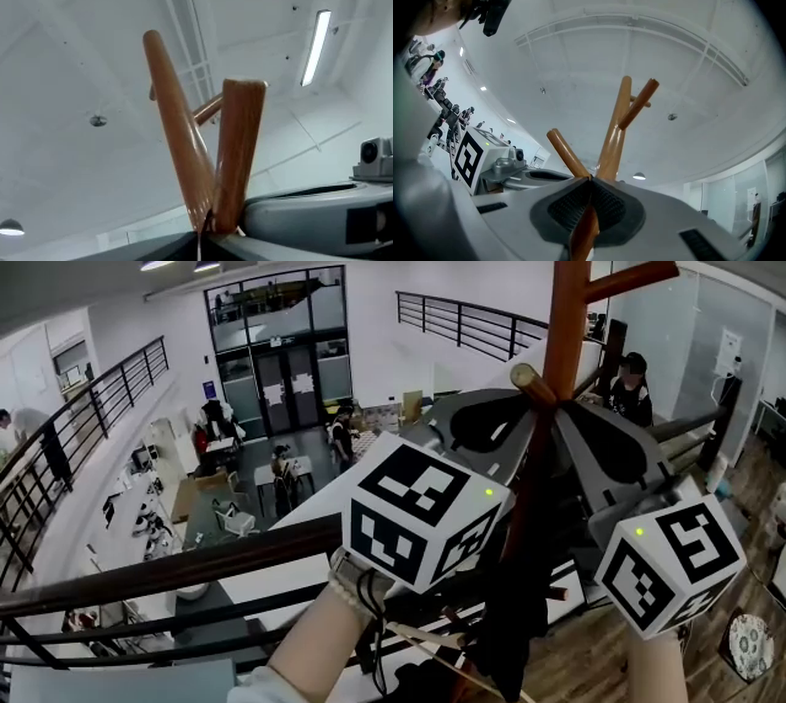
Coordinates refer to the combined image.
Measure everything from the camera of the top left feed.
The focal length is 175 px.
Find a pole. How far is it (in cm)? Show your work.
Pixel: (236, 157)
Endpoints: (217, 156), (252, 159)
Span in pixels = √((252 - 217)² + (159 - 156)²) = 35 px
Physical span ≈ 2.1 cm
Distance = focal length × physical span / span in pixels = 175 × 2.1 / 35 = 10.5 cm
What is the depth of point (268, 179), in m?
2.903
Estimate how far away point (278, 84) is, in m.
3.167
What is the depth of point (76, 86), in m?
1.975
